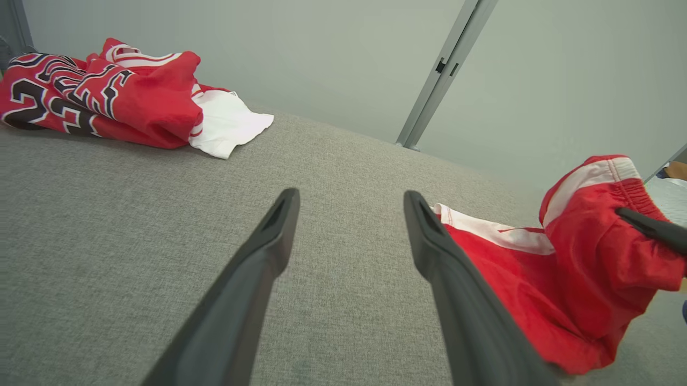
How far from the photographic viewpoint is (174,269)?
0.571 ft

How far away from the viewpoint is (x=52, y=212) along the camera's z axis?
173 millimetres

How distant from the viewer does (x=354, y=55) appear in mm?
602

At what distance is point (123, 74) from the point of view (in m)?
0.219

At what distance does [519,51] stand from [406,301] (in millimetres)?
725

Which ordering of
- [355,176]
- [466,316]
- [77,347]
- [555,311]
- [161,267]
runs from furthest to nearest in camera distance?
[355,176] → [555,311] → [161,267] → [77,347] → [466,316]

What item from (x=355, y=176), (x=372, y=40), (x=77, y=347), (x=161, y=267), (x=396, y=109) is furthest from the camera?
(x=396, y=109)

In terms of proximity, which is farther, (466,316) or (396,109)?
(396,109)

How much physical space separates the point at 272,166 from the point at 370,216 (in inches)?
4.67

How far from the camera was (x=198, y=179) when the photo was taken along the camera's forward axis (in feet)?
0.780

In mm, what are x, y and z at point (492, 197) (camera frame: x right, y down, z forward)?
(233, 18, 400)

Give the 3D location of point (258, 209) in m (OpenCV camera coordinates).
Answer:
(-0.075, 0.022, 0.234)

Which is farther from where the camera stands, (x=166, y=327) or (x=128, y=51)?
(x=128, y=51)

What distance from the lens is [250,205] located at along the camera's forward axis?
23.6 centimetres

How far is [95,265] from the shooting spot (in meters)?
0.159

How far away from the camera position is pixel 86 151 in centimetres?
22.1

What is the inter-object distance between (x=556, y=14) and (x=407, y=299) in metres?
0.769

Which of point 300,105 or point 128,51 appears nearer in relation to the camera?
point 128,51

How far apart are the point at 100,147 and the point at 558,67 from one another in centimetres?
94.3

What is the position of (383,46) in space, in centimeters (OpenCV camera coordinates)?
(9.5, -32.1, 59.9)

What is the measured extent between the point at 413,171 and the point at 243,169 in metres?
0.235

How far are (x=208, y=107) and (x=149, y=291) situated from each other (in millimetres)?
221

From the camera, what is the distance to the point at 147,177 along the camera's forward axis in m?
0.221
